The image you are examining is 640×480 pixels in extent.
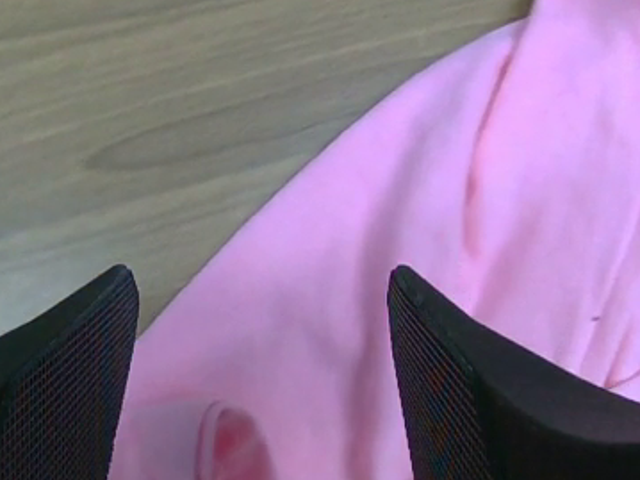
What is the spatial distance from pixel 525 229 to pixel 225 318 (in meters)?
0.097

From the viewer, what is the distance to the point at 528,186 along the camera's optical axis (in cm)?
22.5

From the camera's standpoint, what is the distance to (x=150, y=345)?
19.9cm

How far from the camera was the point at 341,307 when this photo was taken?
0.683 ft

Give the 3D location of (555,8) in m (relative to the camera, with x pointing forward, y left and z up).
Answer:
(0.238, -0.081, 0.080)

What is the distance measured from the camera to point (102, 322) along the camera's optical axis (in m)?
0.121

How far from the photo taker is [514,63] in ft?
0.764

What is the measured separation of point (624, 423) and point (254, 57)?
0.176 m

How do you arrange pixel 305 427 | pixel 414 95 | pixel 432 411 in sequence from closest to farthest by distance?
pixel 432 411 < pixel 305 427 < pixel 414 95

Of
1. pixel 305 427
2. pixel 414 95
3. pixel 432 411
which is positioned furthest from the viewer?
pixel 414 95

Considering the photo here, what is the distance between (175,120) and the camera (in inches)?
8.33

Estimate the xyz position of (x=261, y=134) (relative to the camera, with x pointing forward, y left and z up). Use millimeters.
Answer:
(218, 19, 33)

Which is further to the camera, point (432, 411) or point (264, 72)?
point (264, 72)

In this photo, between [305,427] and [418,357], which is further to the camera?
[305,427]

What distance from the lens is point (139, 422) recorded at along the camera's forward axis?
19.6cm

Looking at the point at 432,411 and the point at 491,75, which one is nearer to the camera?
the point at 432,411

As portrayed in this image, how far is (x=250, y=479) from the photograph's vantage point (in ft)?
0.645

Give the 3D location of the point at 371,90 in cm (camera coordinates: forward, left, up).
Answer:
(22.9, -1.7, 5.0)

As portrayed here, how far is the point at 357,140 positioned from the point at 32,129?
99 mm

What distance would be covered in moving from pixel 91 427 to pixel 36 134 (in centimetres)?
11.5

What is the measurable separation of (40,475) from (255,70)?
6.08 inches

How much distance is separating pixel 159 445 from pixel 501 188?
0.421ft

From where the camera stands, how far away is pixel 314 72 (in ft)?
0.738
